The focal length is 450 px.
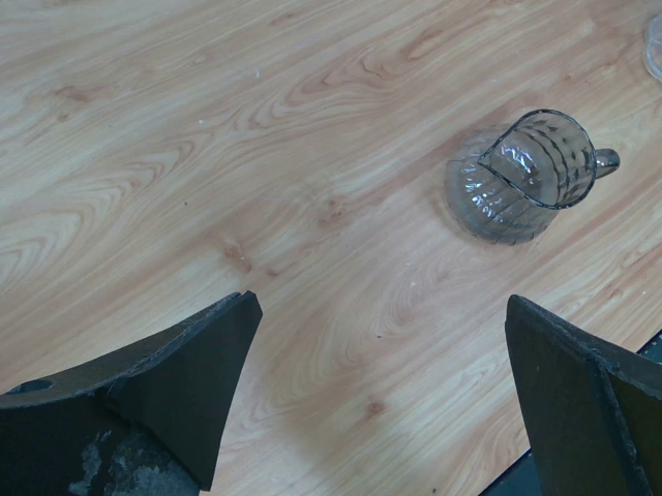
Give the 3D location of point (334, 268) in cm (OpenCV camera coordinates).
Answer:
(0.4, 1.7, 38.1)

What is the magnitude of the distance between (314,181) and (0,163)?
0.237 m

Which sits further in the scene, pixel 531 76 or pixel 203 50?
pixel 531 76

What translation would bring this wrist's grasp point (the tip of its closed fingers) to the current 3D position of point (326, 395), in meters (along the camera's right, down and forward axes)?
(-0.018, 0.102, 0.219)

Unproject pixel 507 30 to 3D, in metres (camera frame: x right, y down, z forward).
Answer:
(0.175, -0.217, 0.428)

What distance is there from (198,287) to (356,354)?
139 millimetres

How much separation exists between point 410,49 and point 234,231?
0.234 meters

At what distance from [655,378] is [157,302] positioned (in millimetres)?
347

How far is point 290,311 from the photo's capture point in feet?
1.224

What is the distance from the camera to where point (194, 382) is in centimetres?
10.9

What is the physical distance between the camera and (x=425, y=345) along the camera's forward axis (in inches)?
14.97

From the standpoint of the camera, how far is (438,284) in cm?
38.8

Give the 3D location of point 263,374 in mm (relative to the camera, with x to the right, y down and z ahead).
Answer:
(-53, 102, 364)

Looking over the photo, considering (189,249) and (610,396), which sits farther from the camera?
(189,249)

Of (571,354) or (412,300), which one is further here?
(412,300)

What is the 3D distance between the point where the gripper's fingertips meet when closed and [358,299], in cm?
23.3

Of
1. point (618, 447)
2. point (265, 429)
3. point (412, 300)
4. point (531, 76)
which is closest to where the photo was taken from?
point (618, 447)

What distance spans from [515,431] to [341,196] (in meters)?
0.258

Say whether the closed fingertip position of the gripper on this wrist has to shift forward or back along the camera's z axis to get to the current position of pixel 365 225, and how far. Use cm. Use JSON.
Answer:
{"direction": "forward", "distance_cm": 24.0}

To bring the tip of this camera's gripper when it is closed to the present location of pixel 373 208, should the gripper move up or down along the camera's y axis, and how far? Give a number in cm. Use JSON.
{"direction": "up", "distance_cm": 5.4}

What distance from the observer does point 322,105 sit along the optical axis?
0.398m

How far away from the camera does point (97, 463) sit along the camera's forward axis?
0.074 metres

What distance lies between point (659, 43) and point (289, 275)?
1.528 feet

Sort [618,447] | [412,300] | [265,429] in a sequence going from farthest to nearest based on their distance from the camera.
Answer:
1. [412,300]
2. [265,429]
3. [618,447]

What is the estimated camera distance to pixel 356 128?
39.9 centimetres

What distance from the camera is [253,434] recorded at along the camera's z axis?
358mm

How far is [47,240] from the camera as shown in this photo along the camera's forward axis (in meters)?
0.362
